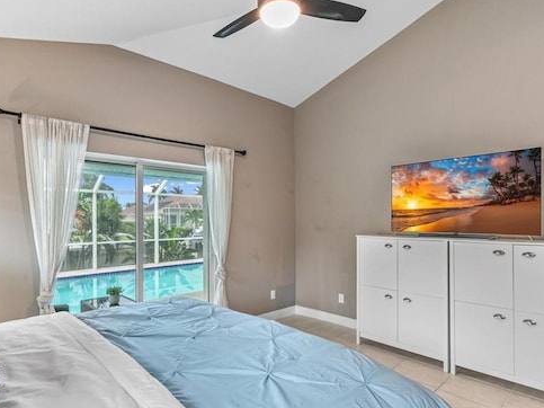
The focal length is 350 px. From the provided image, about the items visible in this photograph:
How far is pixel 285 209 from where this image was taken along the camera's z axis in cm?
471

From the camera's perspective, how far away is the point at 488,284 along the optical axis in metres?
2.85

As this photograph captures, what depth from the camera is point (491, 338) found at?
2822 mm

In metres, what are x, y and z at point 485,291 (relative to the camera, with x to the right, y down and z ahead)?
(1.71, 0.70, 2.86)

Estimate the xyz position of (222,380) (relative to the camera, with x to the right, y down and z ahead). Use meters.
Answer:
(-0.18, 0.65, 1.26)

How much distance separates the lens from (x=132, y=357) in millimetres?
1430

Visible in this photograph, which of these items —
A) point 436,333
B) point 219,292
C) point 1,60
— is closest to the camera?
point 1,60

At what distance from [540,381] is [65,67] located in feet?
14.6

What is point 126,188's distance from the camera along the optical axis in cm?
338

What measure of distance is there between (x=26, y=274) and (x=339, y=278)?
3.23 m

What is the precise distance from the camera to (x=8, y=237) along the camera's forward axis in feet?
8.53

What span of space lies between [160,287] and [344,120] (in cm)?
287

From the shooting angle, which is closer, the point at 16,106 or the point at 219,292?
the point at 16,106

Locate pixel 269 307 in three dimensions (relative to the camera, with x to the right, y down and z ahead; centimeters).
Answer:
(-3, 133, 446)

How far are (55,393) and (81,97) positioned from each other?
8.76 ft

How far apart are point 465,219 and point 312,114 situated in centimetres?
229

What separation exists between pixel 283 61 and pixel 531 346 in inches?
134

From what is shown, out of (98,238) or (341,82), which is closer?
(98,238)

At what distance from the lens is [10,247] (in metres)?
2.61

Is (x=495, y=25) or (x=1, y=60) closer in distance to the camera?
(x=1, y=60)

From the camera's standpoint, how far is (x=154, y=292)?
356 cm

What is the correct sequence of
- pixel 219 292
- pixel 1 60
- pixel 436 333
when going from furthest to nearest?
pixel 219 292 → pixel 436 333 → pixel 1 60

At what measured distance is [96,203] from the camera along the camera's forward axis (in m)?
3.18
